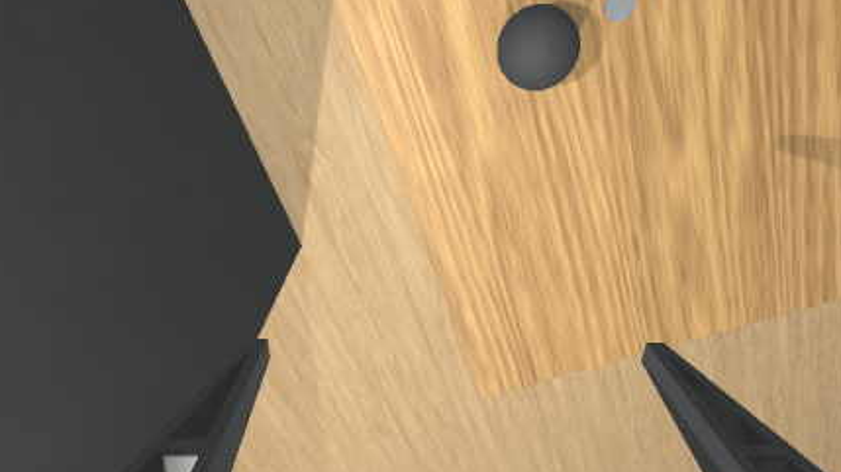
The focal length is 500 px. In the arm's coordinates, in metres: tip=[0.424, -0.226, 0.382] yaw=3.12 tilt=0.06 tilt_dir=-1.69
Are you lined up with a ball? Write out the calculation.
Ball: pixel (538, 47)
Where the gripper would land: (418, 107)
Error right in the image ≈ 0.075 m
Error up in the image ≈ 0.047 m
Image right, in the arm's axes = (cos(yaw), sin(yaw)) = (cos(3.12), sin(3.12)) = (-1.000, 0.022)
Image up, in the arm's axes = (-sin(yaw), cos(yaw)) = (-0.022, -1.000)
Move = error right · image right + error up · image up = 0.075 · (-1.000, 0.022) + 0.047 · (-0.022, -1.000) = (-0.076, -0.045) m
Target = tip + move = (0.424, -0.226) + (-0.076, -0.045) = (0.348, -0.271) m
Length of the move = √((-0.076)² + (-0.045)²) = 0.088 m
Lined up (within 0.02 m)? 0.088 ≥ 0.02, so no
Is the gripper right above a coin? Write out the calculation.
Coin: pixel (620, 4)
Where the gripper would land: (418, 107)
Error right in the image ≈ 0.144 m
Error up in the image ≈ 0.075 m
Image right, in the arm's axes = (cos(yaw), sin(yaw)) = (cos(3.12), sin(3.12)) = (-1.000, 0.022)
Image up, in the arm's axes = (-sin(yaw), cos(yaw)) = (-0.022, -1.000)
Move = error right · image right + error up · image up = 0.144 · (-1.000, 0.022) + 0.075 · (-0.022, -1.000) = (-0.146, -0.072) m
Target = tip + move = (0.424, -0.226) + (-0.146, -0.072) = (0.278, -0.298) m
Length of the move = √((-0.146)² + (-0.072)²) = 0.163 m
Lined up (within 0.02 m)? 0.163 ≥ 0.02, so no
